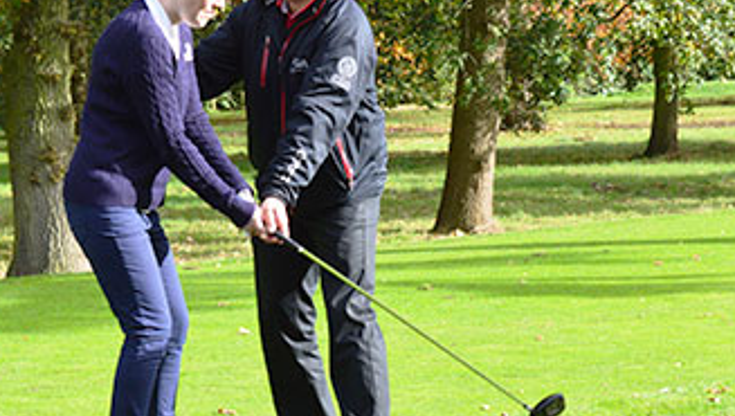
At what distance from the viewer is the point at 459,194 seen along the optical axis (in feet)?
72.2

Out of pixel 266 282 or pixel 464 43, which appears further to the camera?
pixel 464 43

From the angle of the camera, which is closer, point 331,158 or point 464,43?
point 331,158

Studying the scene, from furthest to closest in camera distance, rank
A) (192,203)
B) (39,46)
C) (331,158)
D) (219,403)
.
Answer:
(192,203) > (39,46) > (219,403) > (331,158)

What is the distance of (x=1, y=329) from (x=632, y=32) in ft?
35.2

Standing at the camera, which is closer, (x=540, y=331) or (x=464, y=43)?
(x=540, y=331)

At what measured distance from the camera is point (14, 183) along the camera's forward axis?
18.7 meters

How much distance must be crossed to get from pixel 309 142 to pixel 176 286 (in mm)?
910

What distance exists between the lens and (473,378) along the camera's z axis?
30.4 feet

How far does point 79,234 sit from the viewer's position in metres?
5.92

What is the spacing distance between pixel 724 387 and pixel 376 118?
329 cm

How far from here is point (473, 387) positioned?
8.98 metres

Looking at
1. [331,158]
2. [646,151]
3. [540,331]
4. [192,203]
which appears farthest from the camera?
[646,151]

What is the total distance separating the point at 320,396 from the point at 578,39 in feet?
46.9

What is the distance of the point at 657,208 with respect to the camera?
26355mm

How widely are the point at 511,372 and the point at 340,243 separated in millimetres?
3420

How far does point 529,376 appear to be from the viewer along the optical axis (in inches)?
365

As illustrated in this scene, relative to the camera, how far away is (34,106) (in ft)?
60.0

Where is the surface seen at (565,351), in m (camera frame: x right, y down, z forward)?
(1.40, 1.02, 10.21)

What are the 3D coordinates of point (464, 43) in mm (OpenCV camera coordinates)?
(1397, -2370, 20876)

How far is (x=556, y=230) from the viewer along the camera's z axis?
19.2m

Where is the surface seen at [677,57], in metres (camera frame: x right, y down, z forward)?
(4.36, -2.12, 20.22)

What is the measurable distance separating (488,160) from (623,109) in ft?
153
